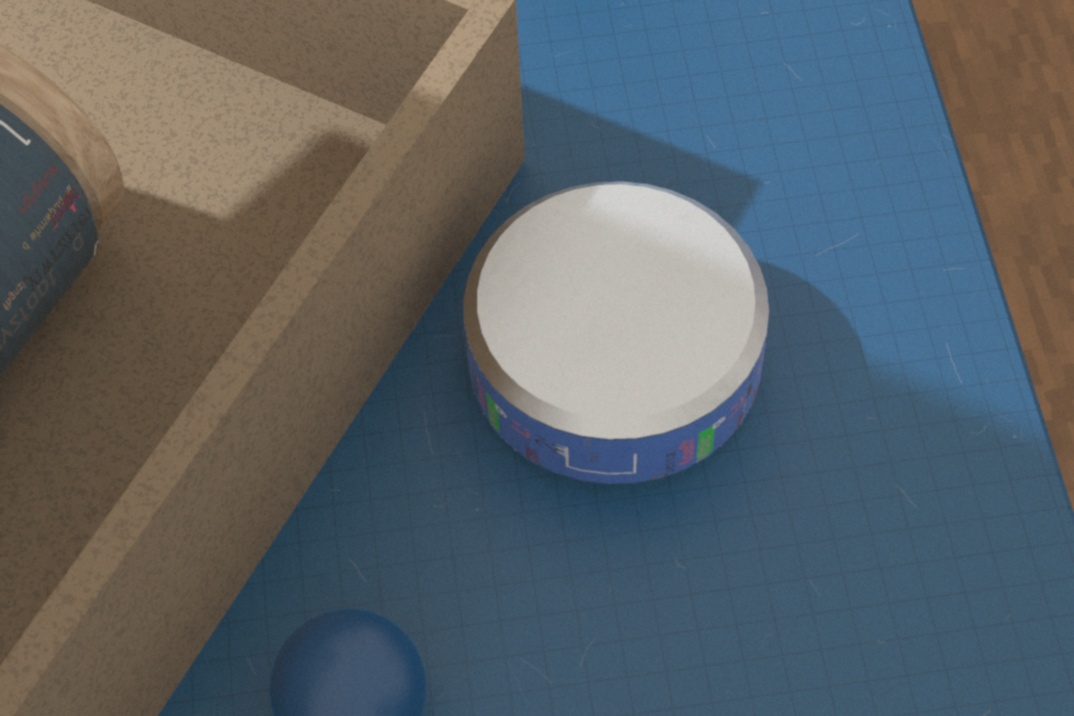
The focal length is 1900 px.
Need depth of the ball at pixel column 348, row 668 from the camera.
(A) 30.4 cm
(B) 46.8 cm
B
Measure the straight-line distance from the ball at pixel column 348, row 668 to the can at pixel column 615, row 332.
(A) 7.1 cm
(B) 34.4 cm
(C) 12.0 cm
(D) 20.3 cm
C
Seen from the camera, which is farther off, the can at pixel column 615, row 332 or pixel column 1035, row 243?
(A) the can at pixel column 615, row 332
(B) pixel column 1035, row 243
B
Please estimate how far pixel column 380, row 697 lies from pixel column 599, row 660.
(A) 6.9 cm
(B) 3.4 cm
A
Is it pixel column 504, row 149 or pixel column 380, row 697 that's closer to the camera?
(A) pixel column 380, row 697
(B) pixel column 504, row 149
A
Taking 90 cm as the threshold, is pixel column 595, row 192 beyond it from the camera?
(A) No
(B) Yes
A
